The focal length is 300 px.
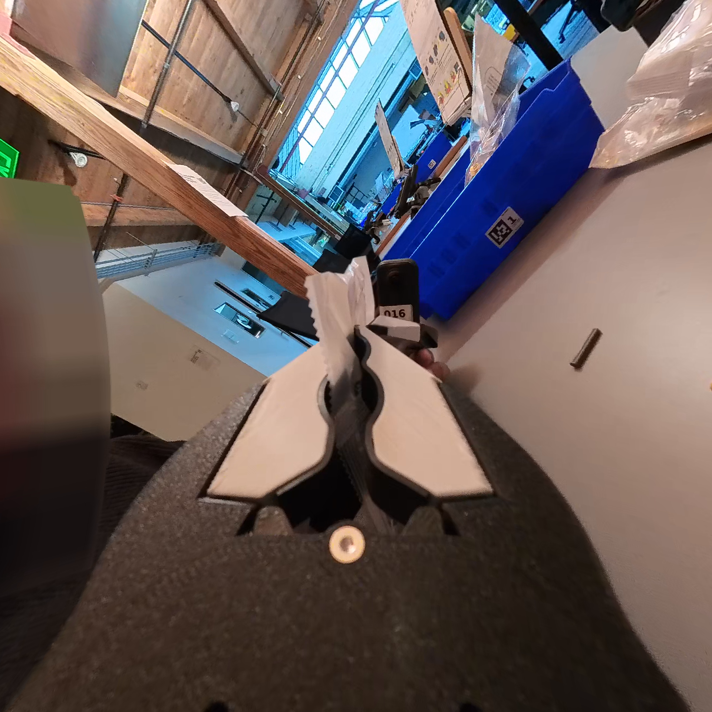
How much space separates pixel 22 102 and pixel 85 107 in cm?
153.9

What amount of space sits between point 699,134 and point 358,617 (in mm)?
385

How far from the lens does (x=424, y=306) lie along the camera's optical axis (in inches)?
16.09

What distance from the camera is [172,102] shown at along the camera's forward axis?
3535 millimetres

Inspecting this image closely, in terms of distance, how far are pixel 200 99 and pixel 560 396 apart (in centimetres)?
546.1

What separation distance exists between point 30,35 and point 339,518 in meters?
2.81

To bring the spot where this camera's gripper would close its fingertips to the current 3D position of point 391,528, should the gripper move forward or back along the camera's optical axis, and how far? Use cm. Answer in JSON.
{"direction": "forward", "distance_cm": 3.0}

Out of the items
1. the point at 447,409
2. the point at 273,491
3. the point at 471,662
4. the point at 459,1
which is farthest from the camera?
the point at 459,1

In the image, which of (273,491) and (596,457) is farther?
(596,457)

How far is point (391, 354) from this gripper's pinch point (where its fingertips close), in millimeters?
46

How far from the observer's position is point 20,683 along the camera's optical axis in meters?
0.17

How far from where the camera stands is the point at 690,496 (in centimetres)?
12.9

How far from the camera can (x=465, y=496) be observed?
0.06 metres

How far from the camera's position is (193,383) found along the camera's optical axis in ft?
14.03

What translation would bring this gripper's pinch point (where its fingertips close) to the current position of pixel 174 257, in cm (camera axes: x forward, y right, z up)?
(461.4, -289.7, 156.3)

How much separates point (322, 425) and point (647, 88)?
15.00 inches

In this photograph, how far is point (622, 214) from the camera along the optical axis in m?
0.26

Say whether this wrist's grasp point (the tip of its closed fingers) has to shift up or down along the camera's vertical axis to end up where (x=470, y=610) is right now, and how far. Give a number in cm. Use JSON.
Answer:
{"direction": "down", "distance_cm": 5.2}

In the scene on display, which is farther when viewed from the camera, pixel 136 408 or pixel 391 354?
pixel 136 408

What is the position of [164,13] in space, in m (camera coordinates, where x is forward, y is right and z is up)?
(2.810, -1.802, 3.222)

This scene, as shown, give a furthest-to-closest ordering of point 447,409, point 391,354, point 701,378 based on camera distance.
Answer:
point 701,378, point 391,354, point 447,409

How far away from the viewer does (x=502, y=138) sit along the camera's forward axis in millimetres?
344

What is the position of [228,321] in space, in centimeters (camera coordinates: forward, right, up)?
(475.4, -203.3, 55.2)

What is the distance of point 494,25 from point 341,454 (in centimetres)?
594.7

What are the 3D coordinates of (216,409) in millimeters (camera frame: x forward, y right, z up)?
(4424, -2073, -794)

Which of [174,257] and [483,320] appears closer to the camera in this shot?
[483,320]

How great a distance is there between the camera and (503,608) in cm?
4.5
